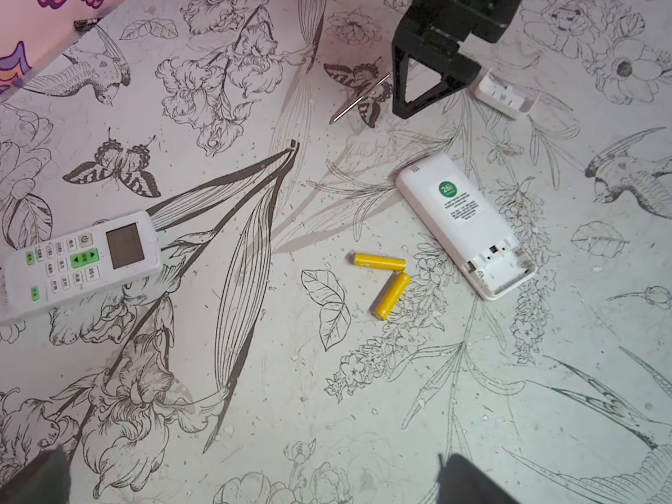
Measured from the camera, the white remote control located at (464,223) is 360 mm away.
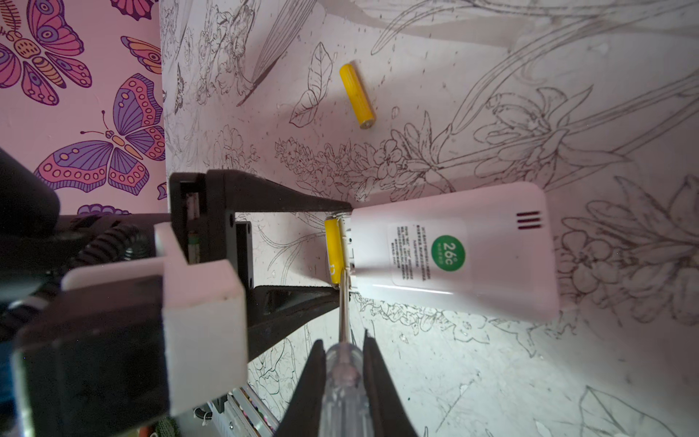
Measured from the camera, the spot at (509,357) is 116 mm away.
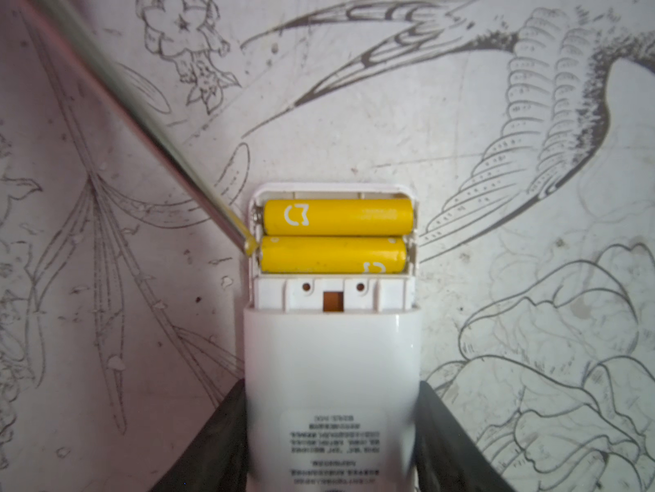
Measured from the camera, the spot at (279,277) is 81 mm away.
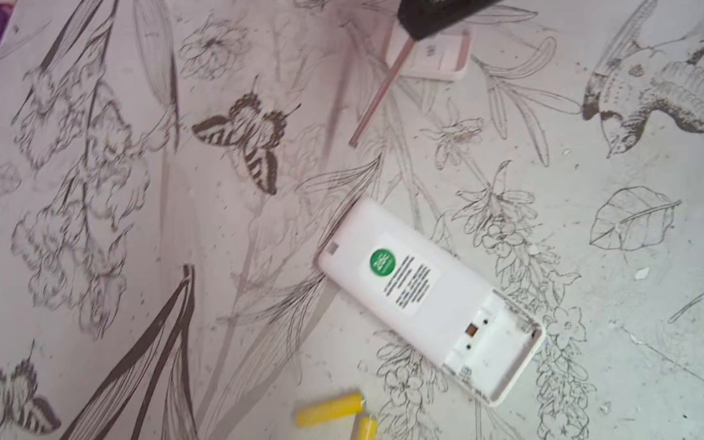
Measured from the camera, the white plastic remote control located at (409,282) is 253 mm away.
